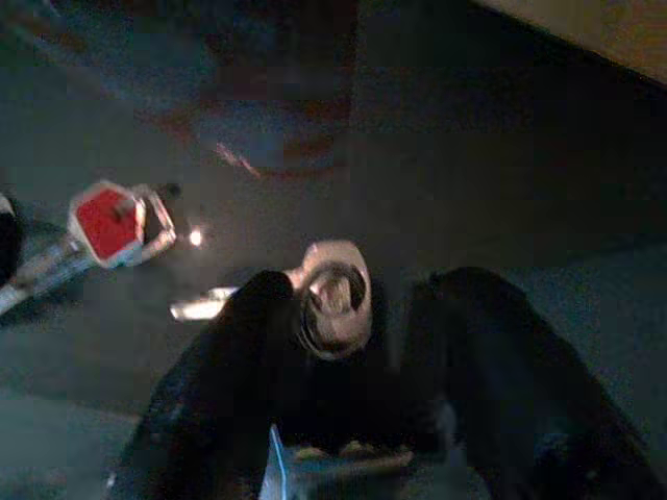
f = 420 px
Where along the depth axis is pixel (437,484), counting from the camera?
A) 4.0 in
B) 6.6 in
A)
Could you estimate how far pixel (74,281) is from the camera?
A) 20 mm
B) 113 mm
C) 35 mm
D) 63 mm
B)
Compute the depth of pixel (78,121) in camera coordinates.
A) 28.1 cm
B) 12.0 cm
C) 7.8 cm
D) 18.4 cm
B)
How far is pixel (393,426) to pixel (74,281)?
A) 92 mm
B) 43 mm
A)
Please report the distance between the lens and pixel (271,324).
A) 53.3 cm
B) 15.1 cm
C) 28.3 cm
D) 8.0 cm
D)
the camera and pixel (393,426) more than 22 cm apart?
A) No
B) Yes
A)
